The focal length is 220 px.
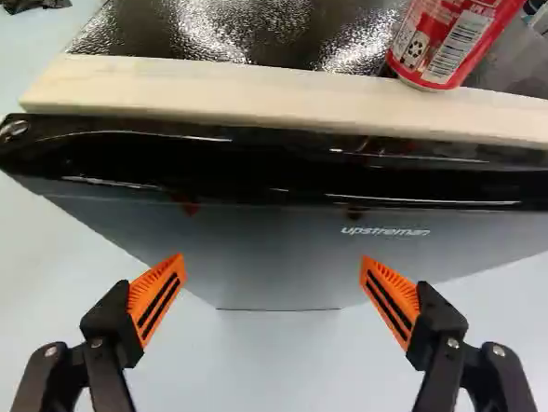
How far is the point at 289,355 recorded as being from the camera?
73.4cm

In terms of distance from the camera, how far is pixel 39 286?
2.510ft

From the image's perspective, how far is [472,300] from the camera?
88.0 centimetres

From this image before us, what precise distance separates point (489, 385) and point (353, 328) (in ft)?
2.677

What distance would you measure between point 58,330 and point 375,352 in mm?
1069

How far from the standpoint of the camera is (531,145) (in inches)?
5.72

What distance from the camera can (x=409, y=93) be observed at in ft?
0.504

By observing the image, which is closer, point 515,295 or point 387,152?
point 387,152

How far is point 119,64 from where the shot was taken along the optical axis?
0.480ft

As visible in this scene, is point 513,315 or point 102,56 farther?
point 513,315

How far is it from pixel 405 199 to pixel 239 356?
2.596ft

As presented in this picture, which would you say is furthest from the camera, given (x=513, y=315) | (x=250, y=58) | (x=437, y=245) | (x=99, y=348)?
(x=513, y=315)

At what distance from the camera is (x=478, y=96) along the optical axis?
0.526 ft

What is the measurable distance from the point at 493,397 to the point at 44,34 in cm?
264.1

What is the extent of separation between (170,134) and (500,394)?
190 mm

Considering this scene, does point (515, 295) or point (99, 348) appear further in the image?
point (515, 295)

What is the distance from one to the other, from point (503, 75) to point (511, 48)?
7.1 centimetres

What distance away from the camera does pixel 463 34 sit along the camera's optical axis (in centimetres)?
12.4

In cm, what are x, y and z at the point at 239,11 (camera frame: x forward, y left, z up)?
(20.5, 3.1, 17.6)

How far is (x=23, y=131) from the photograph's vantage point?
0.124m

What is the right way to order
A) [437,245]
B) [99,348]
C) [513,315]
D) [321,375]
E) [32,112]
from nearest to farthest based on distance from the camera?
[99,348], [32,112], [437,245], [321,375], [513,315]

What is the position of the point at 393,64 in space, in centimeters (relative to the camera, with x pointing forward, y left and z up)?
(15.9, -8.4, 10.0)

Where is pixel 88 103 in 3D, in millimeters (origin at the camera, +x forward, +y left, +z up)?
(126, 105, 58)
